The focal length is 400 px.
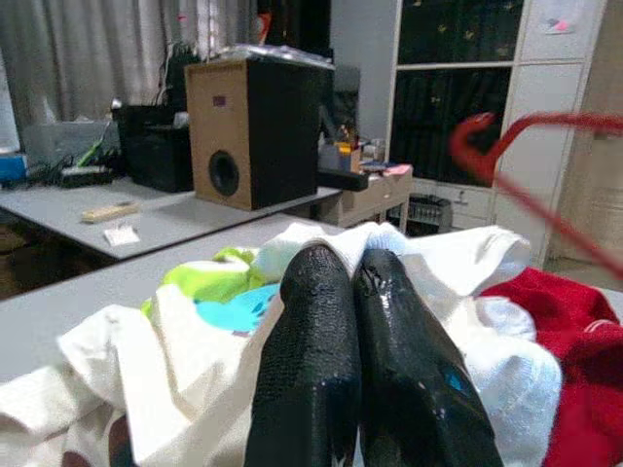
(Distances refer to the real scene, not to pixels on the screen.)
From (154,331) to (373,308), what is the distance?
227mm

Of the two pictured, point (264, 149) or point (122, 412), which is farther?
point (264, 149)

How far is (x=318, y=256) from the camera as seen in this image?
0.280 ft

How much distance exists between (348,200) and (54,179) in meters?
0.900

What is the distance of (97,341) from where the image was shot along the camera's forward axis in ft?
0.810

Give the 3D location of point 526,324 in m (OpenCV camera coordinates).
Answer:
(0.115, 0.050, 0.217)

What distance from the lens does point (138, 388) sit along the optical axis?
0.715ft

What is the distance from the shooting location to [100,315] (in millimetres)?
263

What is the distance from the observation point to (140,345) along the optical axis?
0.242 meters

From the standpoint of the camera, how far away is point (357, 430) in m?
0.062

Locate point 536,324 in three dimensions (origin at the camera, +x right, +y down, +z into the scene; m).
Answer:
(0.143, 0.059, 0.258)

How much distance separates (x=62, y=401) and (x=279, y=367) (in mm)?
257

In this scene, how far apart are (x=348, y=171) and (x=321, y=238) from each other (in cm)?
116.5

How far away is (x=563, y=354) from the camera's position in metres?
0.219

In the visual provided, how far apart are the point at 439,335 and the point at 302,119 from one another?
3.248 feet

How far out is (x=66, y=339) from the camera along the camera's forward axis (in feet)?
0.817

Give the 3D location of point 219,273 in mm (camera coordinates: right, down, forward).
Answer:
(-81, 33, 332)

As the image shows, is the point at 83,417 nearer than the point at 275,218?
Yes

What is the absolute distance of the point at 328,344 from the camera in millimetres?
62

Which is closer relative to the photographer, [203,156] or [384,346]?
[384,346]

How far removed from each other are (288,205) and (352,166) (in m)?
0.420

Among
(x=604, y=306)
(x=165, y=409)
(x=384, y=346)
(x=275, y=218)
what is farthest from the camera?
(x=275, y=218)

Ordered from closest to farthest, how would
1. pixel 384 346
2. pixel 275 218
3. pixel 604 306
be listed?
pixel 384 346 < pixel 604 306 < pixel 275 218
